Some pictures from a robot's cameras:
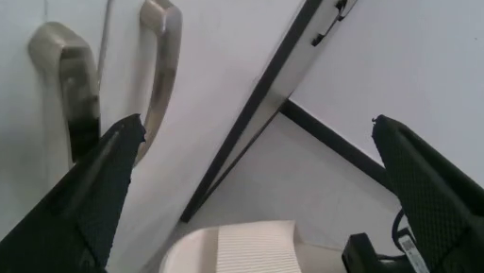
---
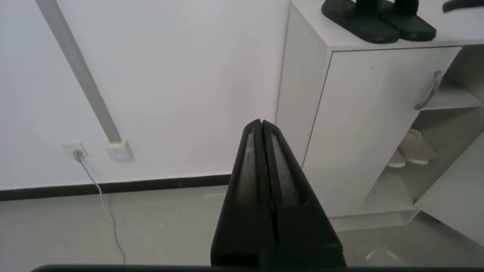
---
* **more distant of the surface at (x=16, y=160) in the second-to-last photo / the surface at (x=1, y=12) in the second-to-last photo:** The surface at (x=16, y=160) in the second-to-last photo
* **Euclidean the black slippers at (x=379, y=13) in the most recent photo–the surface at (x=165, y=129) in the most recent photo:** 754 millimeters
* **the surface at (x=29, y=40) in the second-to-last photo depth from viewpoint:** 111 millimeters
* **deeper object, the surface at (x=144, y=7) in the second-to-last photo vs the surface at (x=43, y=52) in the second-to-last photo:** The surface at (x=144, y=7) in the second-to-last photo
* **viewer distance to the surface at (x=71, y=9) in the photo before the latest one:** 122 millimeters
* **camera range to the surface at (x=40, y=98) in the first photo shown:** 127 millimeters
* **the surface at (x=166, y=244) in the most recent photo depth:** 1021 millimeters
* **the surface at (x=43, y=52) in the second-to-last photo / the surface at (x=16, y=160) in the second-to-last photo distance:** 51 millimeters
